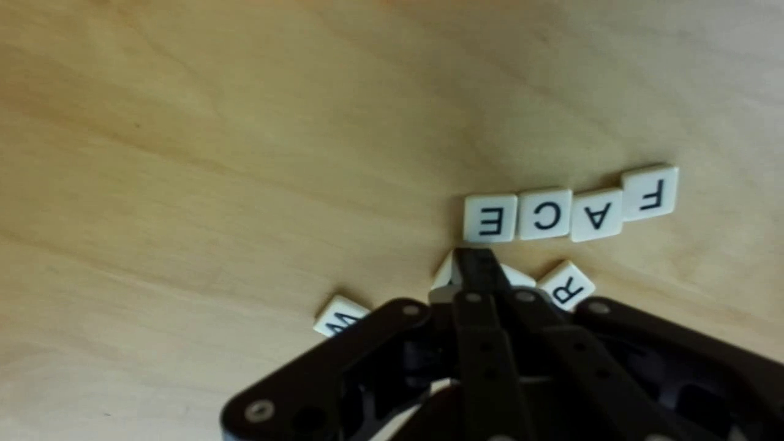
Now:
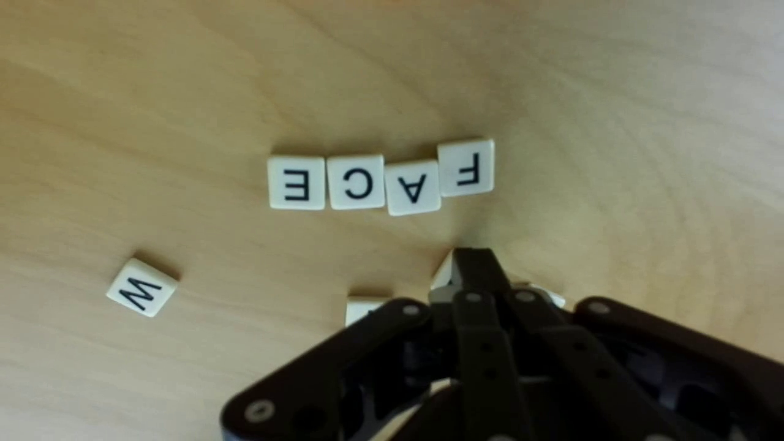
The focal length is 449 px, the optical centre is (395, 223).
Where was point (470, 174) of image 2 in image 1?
[653, 199]
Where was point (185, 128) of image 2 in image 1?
[396, 178]
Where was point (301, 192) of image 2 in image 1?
[494, 227]
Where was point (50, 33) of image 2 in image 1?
[293, 109]
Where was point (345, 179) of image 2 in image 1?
[536, 212]
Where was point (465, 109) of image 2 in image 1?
[651, 140]
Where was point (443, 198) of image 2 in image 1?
[625, 223]
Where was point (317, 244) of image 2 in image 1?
hidden
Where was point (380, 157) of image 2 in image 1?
[569, 190]
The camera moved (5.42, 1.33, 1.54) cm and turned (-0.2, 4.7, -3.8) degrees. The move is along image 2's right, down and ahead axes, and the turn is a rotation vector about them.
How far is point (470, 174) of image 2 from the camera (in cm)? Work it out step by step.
Same point in image 1: (653, 199)
Lens distortion: small
Corrected for the turn = (653, 199) rotated by (0.2, -4.7, 3.8) degrees = (607, 214)
Disparity in x = 607 - 470 = 137 px
Pixels from centre = 607 - 395 = 212 px
Depth = (focal length * move right - pixels from centre * move ahead) / disparity = (449 * 5.42 - 212 * 1.54) / 137 = (2433.58 - 326.48) / 137 = 2107.1 / 137 = 15.4 cm
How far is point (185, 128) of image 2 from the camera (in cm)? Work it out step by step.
Same point in image 1: (396, 178)
Lens distortion: small
Corrected for the turn = (396, 178) rotated by (0.2, -4.7, 3.8) degrees = (362, 175)
Disparity in x = 362 - 185 = 177 px
Pixels from centre = 362 - 395 = -33 px
Depth = (focal length * move right - pixels from centre * move ahead) / disparity = (449 * 5.42 - (-33) * 1.54) / 177 = (2433.58 - (-50.82)) / 177 = 2484.4 / 177 = 14.0 cm
